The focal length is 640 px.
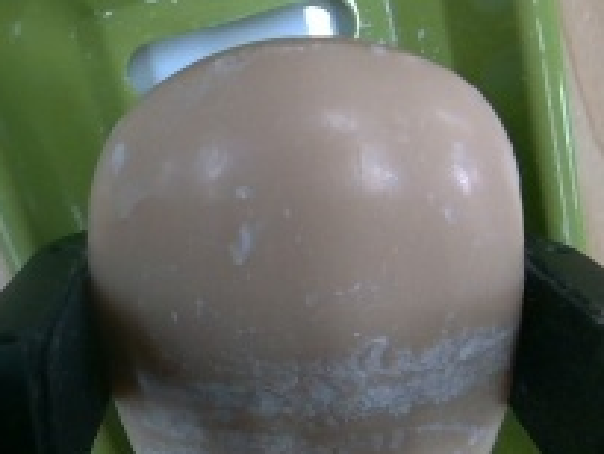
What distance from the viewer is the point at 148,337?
0.07 metres

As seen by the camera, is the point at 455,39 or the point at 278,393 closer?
the point at 278,393

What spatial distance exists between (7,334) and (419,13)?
0.290 ft

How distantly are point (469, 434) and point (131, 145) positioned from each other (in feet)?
0.17

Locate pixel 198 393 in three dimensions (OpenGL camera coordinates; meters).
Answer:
(-0.012, -0.019, -0.071)

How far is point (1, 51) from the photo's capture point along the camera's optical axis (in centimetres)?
9.4

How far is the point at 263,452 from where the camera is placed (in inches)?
2.87

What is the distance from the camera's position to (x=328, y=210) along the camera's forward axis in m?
0.06

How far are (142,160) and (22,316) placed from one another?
21 millimetres

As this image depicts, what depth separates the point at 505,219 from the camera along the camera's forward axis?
0.07 meters

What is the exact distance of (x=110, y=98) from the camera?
0.11m

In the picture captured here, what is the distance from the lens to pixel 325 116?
63 millimetres

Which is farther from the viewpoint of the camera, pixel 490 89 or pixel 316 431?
pixel 490 89

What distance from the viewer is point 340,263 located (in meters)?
0.07

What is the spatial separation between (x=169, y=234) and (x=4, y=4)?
54 millimetres

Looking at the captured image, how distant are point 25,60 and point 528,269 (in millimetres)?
80

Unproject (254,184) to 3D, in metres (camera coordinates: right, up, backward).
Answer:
(-0.005, 0.004, -0.064)

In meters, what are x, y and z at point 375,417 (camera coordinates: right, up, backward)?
(0.008, -0.021, -0.070)

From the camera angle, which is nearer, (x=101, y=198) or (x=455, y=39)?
(x=101, y=198)

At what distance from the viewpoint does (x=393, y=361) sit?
0.07 m
